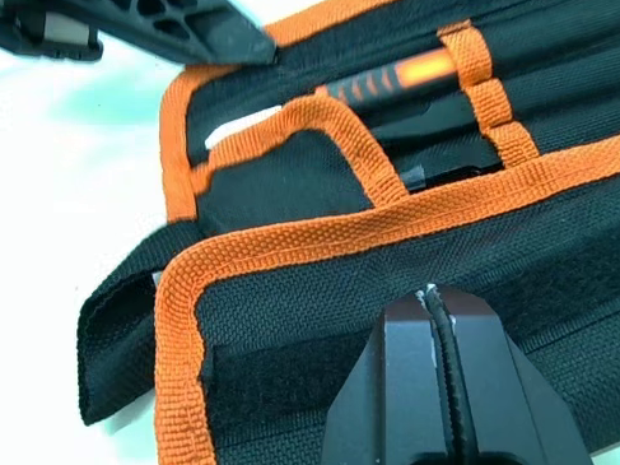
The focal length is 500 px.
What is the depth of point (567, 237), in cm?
11.1
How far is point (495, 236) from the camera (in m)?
0.116
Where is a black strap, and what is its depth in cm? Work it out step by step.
Position in the image: (115, 328)
Opposite edges: (90, 423), (157, 231)
Apparent size = sqrt((157 - 90)^2 + (423 - 231)^2) = 203 px
Physical size: about 5.3 cm
Depth = focal length * physical size / apparent size = 500 * 5.3 / 203 = 13.1 cm
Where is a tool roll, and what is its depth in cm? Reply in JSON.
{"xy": [536, 140], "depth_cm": 13.1}
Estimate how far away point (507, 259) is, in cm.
11.1
